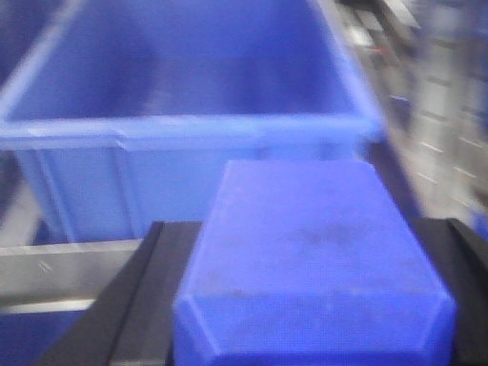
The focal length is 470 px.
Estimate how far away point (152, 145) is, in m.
0.437
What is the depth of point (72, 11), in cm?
64.1
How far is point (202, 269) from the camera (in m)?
0.075
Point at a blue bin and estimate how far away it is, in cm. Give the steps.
Location: (310, 273)
Endpoints: (189, 264), (431, 264)
Span in the image = 431 − 189 = 242 px
Real span ≈ 3.9 cm
Distance from the camera = focal length × real span / span in the image = 470 × 3.9 / 242 = 7.6 cm
